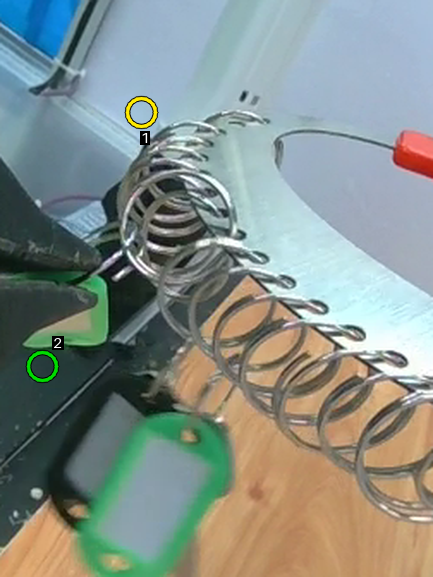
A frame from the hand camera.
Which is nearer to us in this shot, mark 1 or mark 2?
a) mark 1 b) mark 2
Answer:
b) mark 2
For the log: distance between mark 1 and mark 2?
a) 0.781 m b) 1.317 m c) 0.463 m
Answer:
c) 0.463 m
